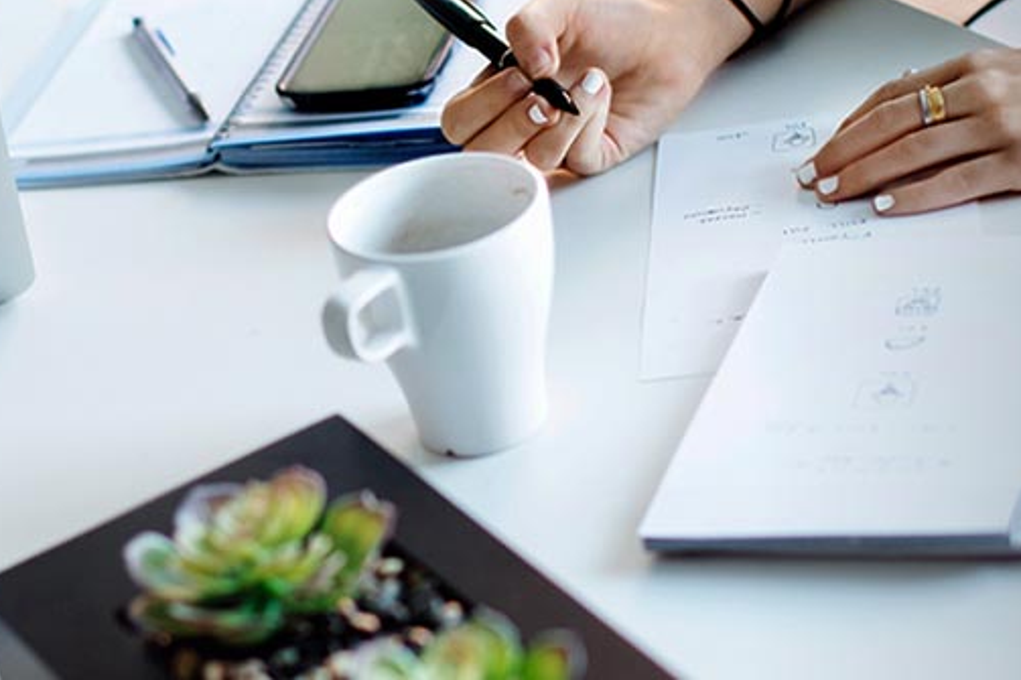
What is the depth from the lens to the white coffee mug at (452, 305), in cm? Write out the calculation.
Edges: (443, 153), (441, 456)
Real size parallel to the image plane ~ 12.6 cm
Size in the image = sqrt((443 - 441)**2 + (456 - 153)**2) = 303 px
Focal length ~ 1830 px
Distance from the camera = focal length * real size / size in the image = 1830 * 12.6 / 303 = 76.1 cm
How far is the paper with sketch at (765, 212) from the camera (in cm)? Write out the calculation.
Edges: (645, 381), (975, 207)
Real size parallel to the image plane ~ 18.8 cm
Size in the image = sqrt((975 - 645)**2 + (381 - 207)**2) = 373 px
Distance from the camera = focal length * real size / size in the image = 1830 * 18.8 / 373 = 92.2 cm
